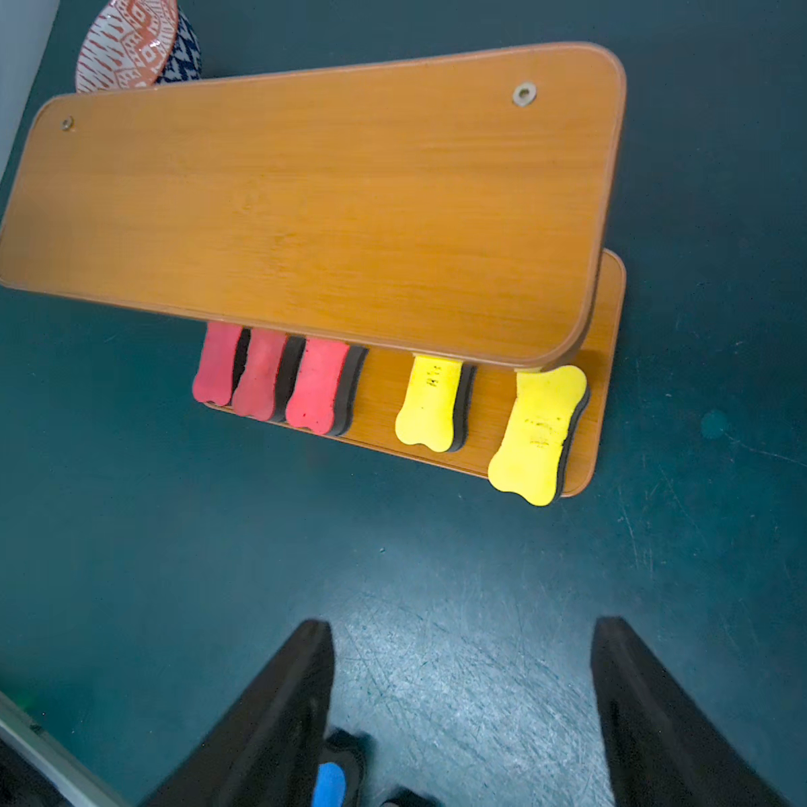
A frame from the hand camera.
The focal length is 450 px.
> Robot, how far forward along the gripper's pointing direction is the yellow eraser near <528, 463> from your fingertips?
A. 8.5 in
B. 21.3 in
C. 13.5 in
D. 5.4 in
D
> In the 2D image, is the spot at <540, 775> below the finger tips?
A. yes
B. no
A
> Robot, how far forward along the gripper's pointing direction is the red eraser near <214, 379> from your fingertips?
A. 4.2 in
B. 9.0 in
B
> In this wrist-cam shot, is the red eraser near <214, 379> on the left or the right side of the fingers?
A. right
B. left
B
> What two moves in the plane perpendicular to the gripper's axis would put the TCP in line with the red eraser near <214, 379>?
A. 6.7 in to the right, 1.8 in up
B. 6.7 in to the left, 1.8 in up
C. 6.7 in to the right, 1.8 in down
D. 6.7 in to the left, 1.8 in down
D
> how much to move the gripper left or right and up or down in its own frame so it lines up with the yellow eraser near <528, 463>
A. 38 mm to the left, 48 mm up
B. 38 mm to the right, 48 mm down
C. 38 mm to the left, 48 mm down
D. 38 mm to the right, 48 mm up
B
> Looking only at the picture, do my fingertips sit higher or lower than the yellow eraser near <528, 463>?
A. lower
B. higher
A
